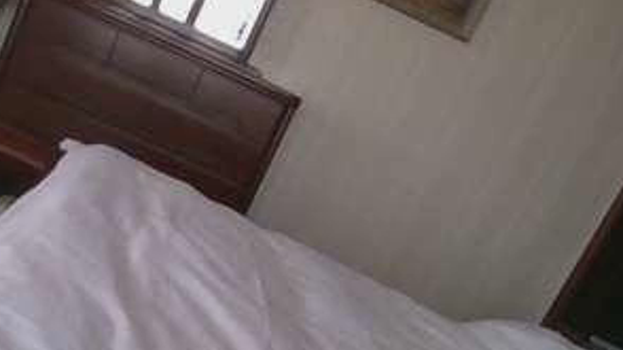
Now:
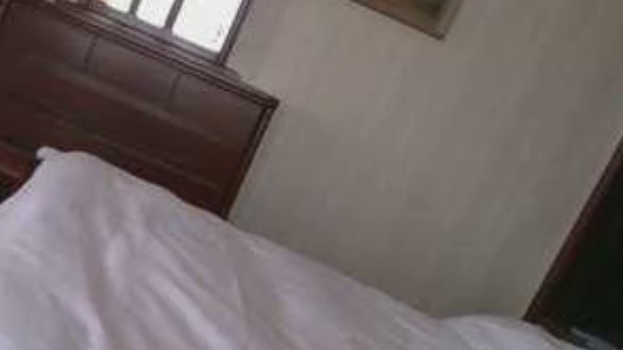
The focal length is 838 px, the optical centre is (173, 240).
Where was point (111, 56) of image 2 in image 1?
[133, 50]
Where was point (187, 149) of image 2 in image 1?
[207, 146]
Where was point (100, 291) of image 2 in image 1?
[125, 284]
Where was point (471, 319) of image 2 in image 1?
[491, 323]
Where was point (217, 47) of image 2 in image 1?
[239, 44]
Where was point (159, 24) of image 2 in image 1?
[182, 19]
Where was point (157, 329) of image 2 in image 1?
[181, 324]
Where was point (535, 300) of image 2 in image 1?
[552, 307]
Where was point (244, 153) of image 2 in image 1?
[265, 151]
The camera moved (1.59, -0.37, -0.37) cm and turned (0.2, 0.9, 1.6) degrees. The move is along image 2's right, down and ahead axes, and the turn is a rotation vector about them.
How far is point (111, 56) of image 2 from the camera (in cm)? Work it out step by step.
In image 1: (133, 50)
Lens distortion: small
With the camera's turn undone = (133, 50) rotated by (-0.2, -0.9, -1.6) degrees = (115, 54)
Disparity in x = 115 − 111 = 4 px, too small to triangulate
Depth by eye ≈ 322.1 cm
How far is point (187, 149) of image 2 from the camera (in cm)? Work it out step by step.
In image 1: (207, 146)
Lens distortion: small
With the camera's turn undone = (207, 146) rotated by (-0.2, -0.9, -1.6) degrees = (191, 148)
Disparity in x = 191 − 187 = 4 px, too small to triangulate
Depth by eye ≈ 330.4 cm
